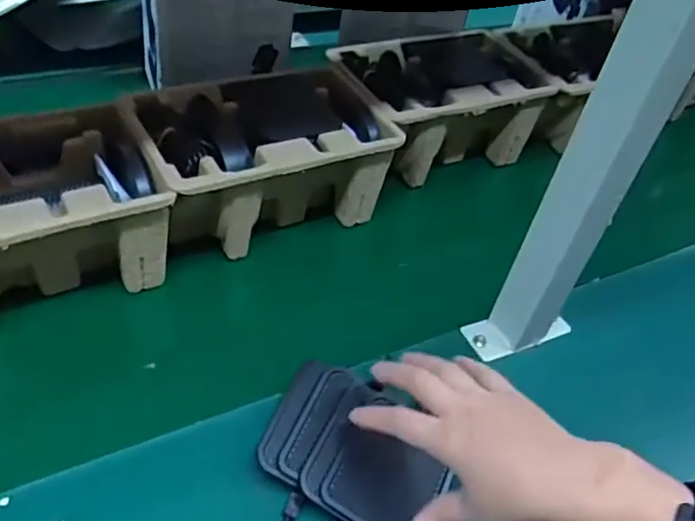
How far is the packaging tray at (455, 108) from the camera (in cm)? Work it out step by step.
Edges: (355, 87), (557, 87)
Real span ≈ 23.1 cm
Span in the image = 557 - 355 = 202 px
Focal length ≈ 640 px
Depth = focal length · real span / span in the image = 640 · 23.1 / 202 = 73.2 cm
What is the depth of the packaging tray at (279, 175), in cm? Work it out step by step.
Edges: (155, 182), (405, 135)
Real span ≈ 24.5 cm
Span in the image = √((405 - 155)² + (182 - 135)²) = 254 px
Depth = focal length · real span / span in the image = 640 · 24.5 / 254 = 61.7 cm
